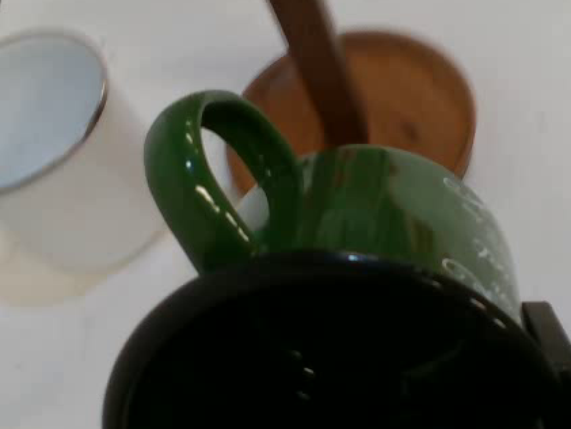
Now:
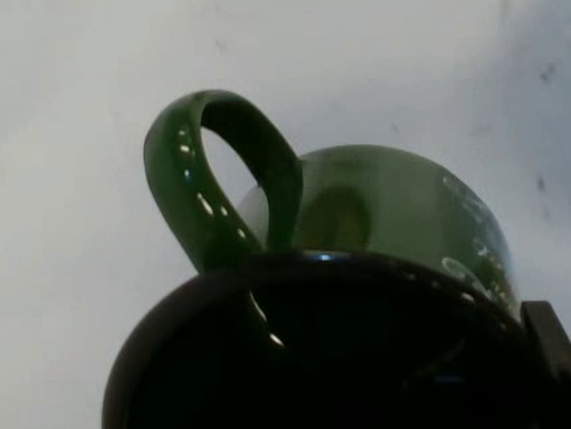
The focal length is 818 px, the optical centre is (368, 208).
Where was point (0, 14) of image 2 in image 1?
[31, 325]
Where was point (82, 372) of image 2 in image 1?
out of view
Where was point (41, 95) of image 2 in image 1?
[43, 410]
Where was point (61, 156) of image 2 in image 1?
out of view
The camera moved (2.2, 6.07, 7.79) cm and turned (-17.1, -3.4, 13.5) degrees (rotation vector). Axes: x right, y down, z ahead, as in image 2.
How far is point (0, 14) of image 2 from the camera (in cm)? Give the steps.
In image 1: (31, 325)
Lens distortion: small
Corrected for the turn = (31, 325) rotated by (17.1, 3.4, -13.5) degrees = (97, 149)
Disparity in y = 149 - 14 = 135 px
Pixels from centre = 149 - 208 = -59 px
Depth = (focal length × move down - pixels from centre × move ahead) / disparity = (818 × 6.07 - (-59) × 7.79) / 135 = (4965.26 - (-459.61)) / 135 = 5424.87 / 135 = 40.2 cm
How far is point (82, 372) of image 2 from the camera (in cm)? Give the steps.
In image 1: out of view, so can't triangulate
Estimated depth ≈ 35.7 cm
